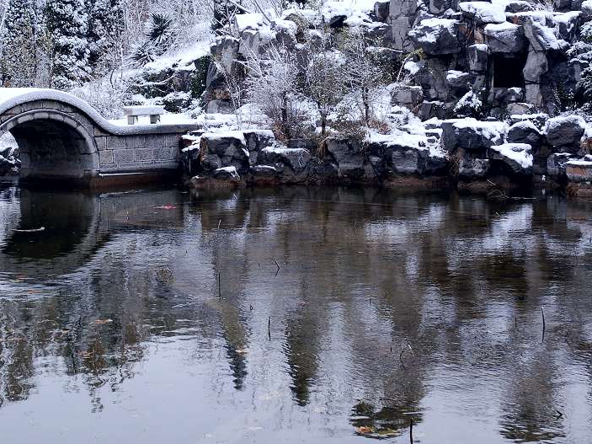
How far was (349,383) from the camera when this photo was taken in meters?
10.1

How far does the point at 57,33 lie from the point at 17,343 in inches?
1215

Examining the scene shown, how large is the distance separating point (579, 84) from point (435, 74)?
4.75 m

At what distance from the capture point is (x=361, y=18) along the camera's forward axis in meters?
36.2

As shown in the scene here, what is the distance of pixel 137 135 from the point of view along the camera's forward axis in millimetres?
29907

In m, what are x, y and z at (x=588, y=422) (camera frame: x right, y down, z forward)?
(2.74, 1.88, 9.06)

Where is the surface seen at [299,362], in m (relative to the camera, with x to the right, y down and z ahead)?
(0.04, 1.61, 10.82)

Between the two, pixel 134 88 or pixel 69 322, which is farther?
pixel 134 88

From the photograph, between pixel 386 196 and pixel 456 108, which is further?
pixel 456 108

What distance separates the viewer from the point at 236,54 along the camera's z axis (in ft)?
119

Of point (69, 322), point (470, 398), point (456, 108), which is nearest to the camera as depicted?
point (470, 398)

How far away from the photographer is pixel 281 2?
41029 mm

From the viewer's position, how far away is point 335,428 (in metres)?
8.88

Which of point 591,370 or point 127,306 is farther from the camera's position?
point 127,306

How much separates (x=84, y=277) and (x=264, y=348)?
5.23 m

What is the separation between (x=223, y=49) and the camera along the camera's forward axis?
36401 mm

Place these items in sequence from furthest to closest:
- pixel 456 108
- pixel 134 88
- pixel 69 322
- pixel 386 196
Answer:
pixel 134 88 > pixel 456 108 > pixel 386 196 > pixel 69 322

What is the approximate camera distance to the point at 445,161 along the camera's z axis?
2837 cm

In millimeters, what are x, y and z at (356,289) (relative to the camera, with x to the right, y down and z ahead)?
(928, 1035, 14613)

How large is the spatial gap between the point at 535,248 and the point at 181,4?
106 feet

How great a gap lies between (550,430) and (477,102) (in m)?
23.4

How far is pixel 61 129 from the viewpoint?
28768 mm

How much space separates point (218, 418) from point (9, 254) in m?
9.63
